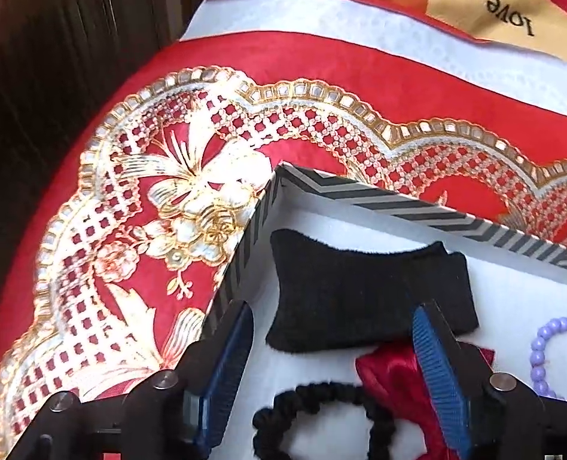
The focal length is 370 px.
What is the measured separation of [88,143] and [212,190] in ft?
0.328

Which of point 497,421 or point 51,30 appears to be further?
point 51,30

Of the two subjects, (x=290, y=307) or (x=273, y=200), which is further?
(x=273, y=200)

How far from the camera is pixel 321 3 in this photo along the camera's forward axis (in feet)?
0.753

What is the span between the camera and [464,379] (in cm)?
7.4

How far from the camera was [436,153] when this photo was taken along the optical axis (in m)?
0.212

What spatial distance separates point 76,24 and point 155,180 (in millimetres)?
267

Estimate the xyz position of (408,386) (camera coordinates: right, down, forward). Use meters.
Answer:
(0.055, 0.072, 0.151)

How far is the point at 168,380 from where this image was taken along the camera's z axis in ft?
0.260

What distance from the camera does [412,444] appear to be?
0.494 ft

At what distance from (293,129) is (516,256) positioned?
0.514 ft

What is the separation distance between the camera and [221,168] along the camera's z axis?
0.723 feet

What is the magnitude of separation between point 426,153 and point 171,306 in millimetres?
173

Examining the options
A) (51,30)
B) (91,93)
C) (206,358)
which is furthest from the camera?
(91,93)

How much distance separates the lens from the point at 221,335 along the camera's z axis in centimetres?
9.8

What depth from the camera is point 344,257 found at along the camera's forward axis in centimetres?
16.6

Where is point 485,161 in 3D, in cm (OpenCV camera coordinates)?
(12.9, -4.5, 21.0)

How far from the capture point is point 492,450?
0.058m

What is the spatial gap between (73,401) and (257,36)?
0.795 feet

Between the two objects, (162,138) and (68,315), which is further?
(162,138)

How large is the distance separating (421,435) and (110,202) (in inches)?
8.59

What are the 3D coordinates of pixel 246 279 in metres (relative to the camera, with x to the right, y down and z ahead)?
(-0.018, 0.024, 0.176)

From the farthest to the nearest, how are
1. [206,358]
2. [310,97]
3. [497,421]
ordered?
[310,97] > [206,358] > [497,421]
